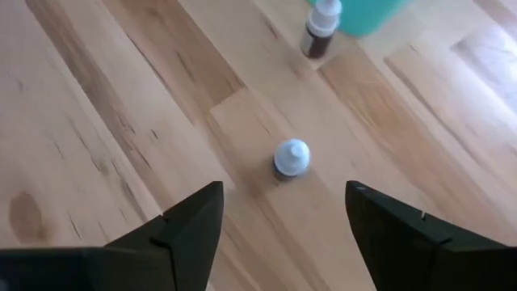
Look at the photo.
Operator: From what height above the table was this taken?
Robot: 16.2 cm
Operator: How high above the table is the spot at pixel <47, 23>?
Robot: 0.0 cm
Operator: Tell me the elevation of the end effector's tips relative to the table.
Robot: 5.2 cm
